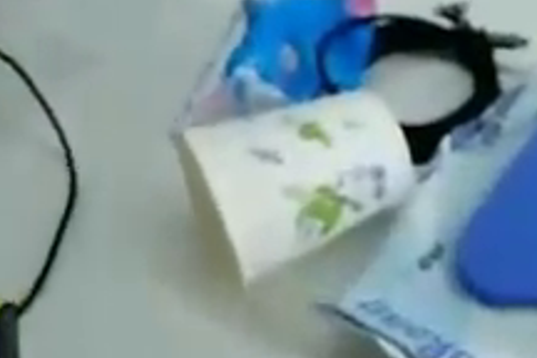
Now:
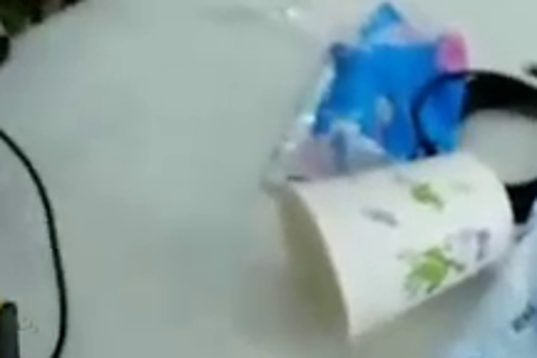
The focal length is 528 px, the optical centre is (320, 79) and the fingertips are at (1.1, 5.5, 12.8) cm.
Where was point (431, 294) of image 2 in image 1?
[329, 235]
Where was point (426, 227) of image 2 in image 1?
[314, 164]
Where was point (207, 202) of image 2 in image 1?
[125, 158]
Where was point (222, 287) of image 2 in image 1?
[138, 238]
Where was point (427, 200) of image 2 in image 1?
[314, 138]
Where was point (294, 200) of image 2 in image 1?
[184, 144]
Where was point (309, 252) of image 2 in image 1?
[200, 195]
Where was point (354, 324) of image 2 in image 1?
[246, 264]
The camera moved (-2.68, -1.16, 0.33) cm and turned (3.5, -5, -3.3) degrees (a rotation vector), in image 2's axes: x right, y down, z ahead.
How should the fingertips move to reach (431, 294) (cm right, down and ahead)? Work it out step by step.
Match in image 1: (329, 235)
Lens distortion: too large to triangulate
Depth by eye: about 19.2 cm
Right of the camera: about 4.3 cm
Down from the camera: about 8.5 cm
Offset = (right, down, depth) - fingertips = (4.3, 8.5, 19.2) - (1.1, 5.5, 12.8) = (3.2, 3.0, 6.4) cm
Would closing now pinch that exact spot? no
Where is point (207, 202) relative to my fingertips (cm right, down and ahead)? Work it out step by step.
Match in image 1: (125, 158)
Lens distortion: too large to triangulate
Depth by eye: about 28.8 cm
Right of the camera: about -6.4 cm
Down from the camera: about 7.0 cm
Offset = (right, down, depth) - fingertips = (-6.4, 7.0, 28.8) - (1.1, 5.5, 12.8) = (-7.5, 1.5, 16.0) cm
Would closing now pinch that exact spot? no
